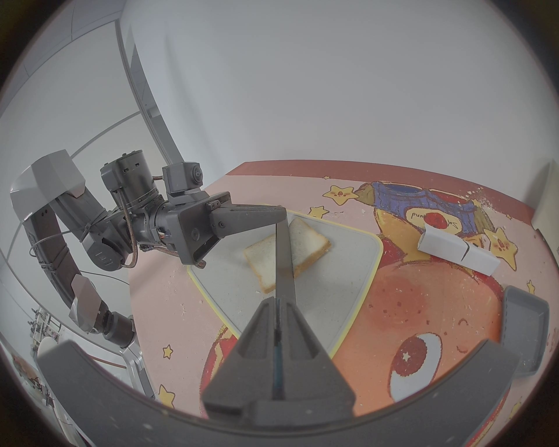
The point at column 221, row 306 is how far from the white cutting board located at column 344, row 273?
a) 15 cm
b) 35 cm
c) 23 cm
a
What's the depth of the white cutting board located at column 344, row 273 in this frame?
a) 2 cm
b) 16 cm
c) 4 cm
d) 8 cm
b
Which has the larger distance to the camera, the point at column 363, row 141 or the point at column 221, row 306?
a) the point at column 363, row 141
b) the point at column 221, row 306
a
